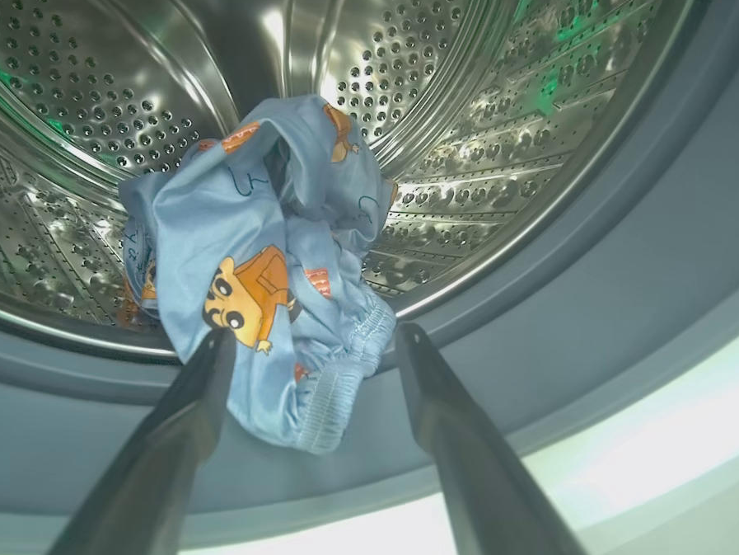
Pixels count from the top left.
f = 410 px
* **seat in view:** no
